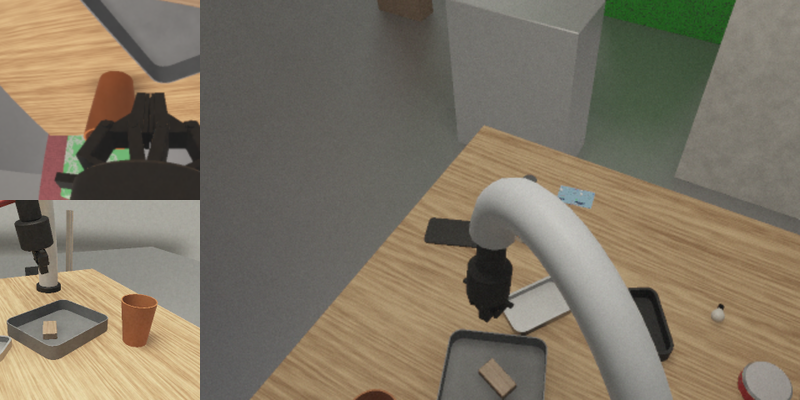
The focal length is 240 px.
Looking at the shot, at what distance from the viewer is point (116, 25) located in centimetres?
30.9

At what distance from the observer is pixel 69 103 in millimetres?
523

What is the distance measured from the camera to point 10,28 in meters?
0.358

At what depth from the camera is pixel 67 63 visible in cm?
41.1

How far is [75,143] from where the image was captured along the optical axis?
5.010ft

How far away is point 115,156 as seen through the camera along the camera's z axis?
1.394 meters
